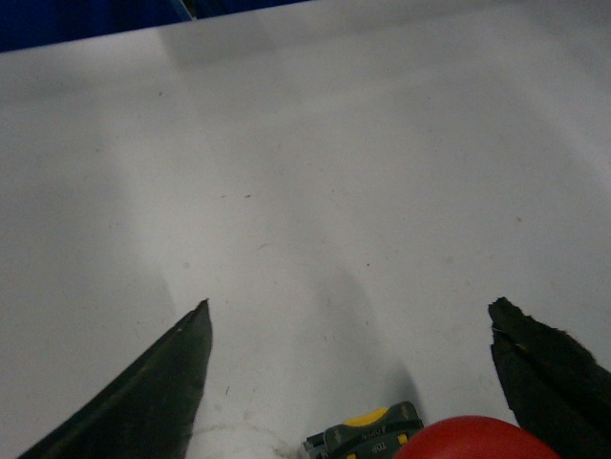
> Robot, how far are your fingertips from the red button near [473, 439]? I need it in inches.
1.7
